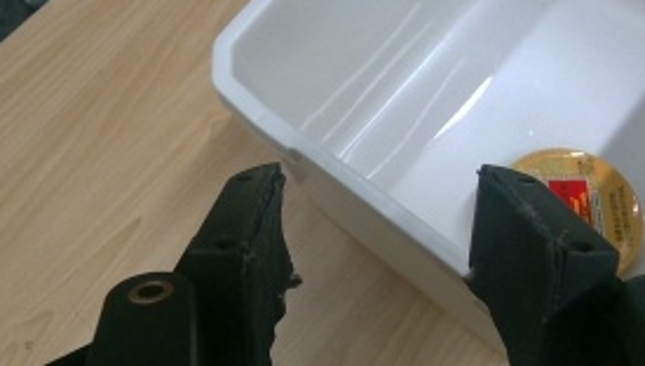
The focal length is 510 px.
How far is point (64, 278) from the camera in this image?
301mm

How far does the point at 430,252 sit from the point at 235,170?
18.8 centimetres

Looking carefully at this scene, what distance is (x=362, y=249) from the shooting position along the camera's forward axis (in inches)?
10.94

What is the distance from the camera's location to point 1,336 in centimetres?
29.4

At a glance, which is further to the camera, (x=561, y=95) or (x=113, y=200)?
(x=113, y=200)

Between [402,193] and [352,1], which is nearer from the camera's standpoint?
[352,1]

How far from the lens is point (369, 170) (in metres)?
0.293

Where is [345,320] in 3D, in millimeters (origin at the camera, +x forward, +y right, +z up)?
(265, 12, -72)

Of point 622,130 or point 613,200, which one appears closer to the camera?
point 613,200

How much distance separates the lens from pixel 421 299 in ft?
0.863

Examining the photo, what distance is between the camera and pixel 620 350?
0.071 meters

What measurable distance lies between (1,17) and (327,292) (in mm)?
1336

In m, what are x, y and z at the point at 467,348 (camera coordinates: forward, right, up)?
(0.250, 0.072, -0.082)

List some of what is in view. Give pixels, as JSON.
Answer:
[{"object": "round gold-lidded tin", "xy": [578, 202]}]

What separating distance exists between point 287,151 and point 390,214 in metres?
0.041

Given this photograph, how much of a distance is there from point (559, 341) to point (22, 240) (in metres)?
0.325

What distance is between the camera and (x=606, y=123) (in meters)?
0.282

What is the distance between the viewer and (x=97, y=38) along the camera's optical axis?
14.50 inches
